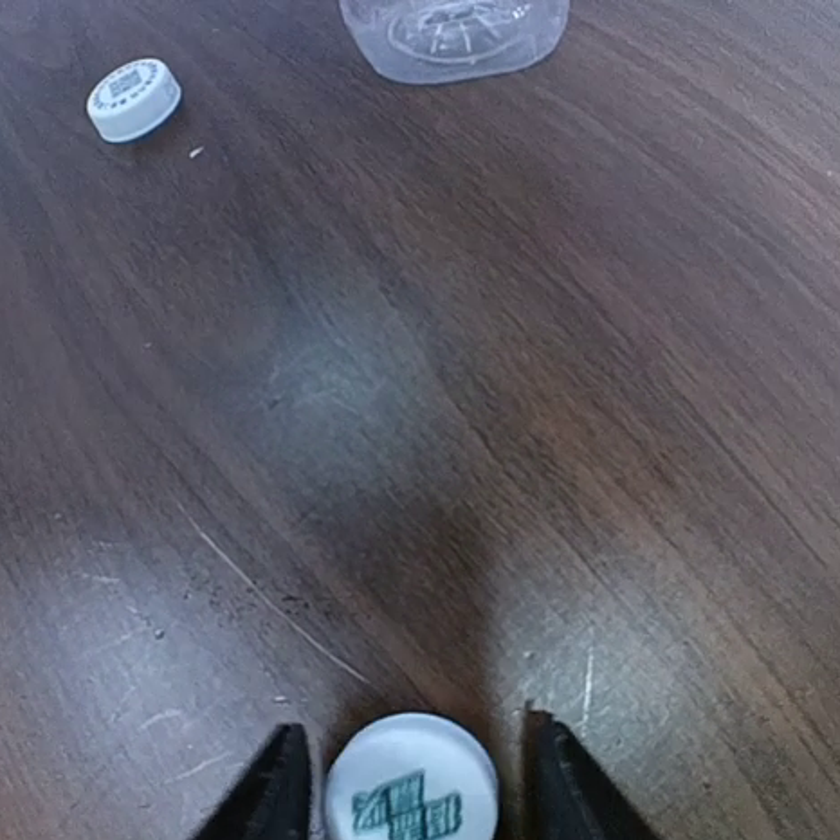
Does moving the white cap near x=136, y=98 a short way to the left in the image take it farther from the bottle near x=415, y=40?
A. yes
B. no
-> A
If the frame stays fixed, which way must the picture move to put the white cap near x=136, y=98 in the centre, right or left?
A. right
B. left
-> A
